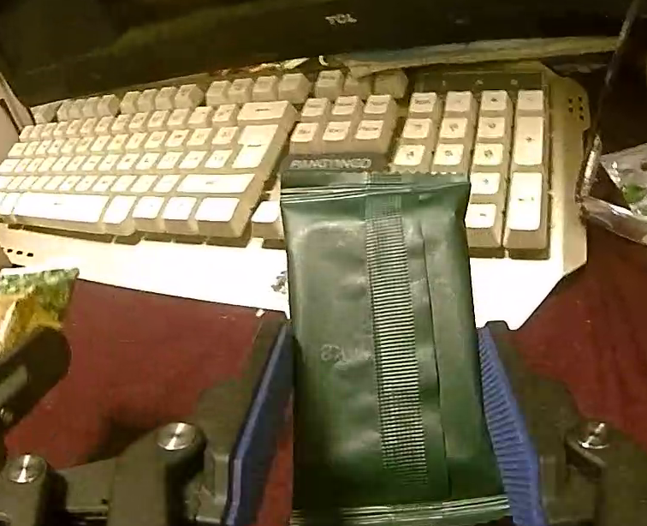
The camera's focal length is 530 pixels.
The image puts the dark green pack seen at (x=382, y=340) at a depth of 121 mm.
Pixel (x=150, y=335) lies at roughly 253 mm from the camera.
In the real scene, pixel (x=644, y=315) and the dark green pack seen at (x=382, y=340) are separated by 120 mm, point to point.
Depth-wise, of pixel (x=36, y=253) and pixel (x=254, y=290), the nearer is pixel (x=254, y=290).
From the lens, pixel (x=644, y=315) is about 174 mm away.
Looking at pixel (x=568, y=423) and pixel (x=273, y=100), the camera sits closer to pixel (x=568, y=423).
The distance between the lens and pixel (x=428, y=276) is 124 mm.
